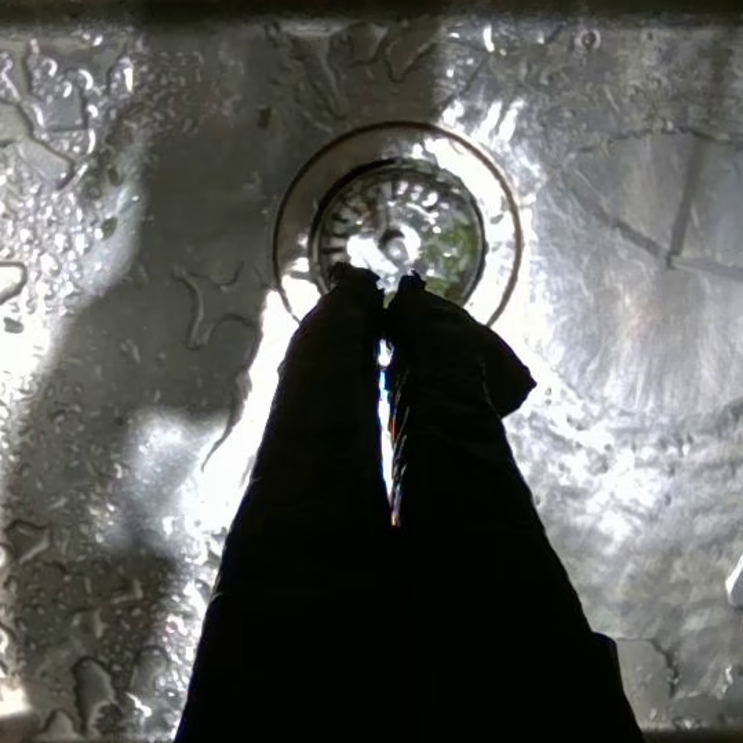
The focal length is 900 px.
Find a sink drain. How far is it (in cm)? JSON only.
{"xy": [400, 203], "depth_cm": 43.5}
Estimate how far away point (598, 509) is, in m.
0.474
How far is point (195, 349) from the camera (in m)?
0.458
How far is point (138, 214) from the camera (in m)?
0.441
